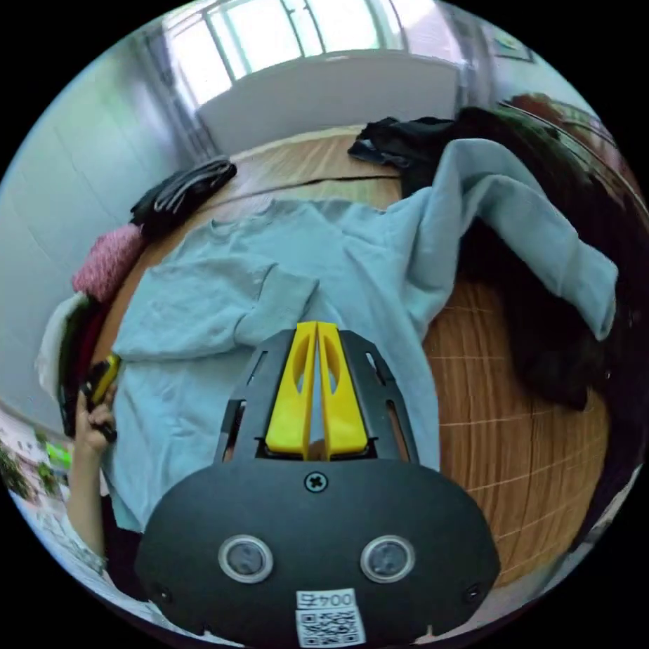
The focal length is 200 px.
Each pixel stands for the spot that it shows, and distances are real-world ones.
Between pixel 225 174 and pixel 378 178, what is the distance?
68.4 centimetres

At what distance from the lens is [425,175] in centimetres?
35.5

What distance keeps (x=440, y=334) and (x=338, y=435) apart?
208mm

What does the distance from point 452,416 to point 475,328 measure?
115 mm

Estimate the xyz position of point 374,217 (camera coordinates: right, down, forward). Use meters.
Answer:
(0.088, -0.187, 0.310)

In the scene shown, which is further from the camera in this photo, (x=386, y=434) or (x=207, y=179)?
(x=207, y=179)

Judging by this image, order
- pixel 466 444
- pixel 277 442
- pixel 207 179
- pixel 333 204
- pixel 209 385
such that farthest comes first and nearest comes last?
pixel 207 179
pixel 333 204
pixel 209 385
pixel 466 444
pixel 277 442

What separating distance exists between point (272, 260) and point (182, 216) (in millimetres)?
599

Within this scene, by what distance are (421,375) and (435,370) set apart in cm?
5.3

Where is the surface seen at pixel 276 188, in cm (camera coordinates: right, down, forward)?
(-13.7, -39.7, 48.7)

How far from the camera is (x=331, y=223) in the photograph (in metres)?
0.345

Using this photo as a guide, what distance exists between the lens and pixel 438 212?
0.199m

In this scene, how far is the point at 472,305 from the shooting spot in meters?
0.223

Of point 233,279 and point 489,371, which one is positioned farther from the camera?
point 233,279

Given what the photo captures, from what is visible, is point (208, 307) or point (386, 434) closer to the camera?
point (386, 434)

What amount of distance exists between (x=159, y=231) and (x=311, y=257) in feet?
2.424

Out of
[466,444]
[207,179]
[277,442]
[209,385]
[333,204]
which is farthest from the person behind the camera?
[207,179]

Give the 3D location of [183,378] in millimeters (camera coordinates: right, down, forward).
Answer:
(-227, 85, 260)

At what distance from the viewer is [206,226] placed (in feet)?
1.408

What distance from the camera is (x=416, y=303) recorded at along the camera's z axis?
21.6 centimetres

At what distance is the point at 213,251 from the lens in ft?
1.290

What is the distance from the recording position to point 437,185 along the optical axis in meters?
0.190

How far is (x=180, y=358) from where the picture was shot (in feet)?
0.909
